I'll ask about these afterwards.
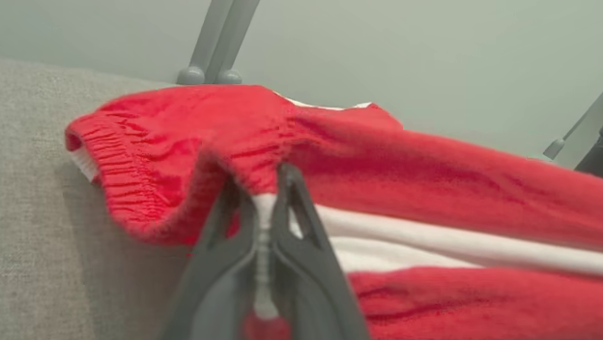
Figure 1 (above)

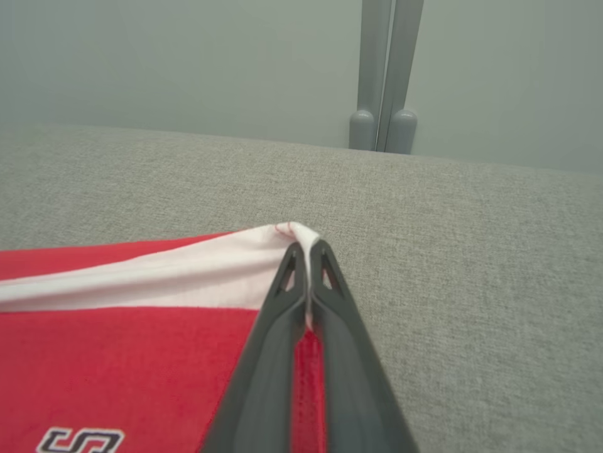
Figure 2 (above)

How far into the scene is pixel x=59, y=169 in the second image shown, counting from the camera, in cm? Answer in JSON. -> {"result_cm": 23.6}
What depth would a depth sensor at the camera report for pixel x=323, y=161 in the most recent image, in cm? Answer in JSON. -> {"result_cm": 23.1}
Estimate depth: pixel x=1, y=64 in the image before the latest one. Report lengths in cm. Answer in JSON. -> {"result_cm": 28.3}
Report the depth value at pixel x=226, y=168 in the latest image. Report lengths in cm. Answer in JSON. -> {"result_cm": 22.7}
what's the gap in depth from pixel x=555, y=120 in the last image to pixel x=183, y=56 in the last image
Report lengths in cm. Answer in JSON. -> {"result_cm": 6.5}
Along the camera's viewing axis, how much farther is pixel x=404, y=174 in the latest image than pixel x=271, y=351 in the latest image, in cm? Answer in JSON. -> {"result_cm": 14.9}
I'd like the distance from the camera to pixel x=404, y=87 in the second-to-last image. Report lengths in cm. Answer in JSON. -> {"result_cm": 90.6}
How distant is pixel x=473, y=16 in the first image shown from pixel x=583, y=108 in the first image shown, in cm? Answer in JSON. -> {"result_cm": 50.8}
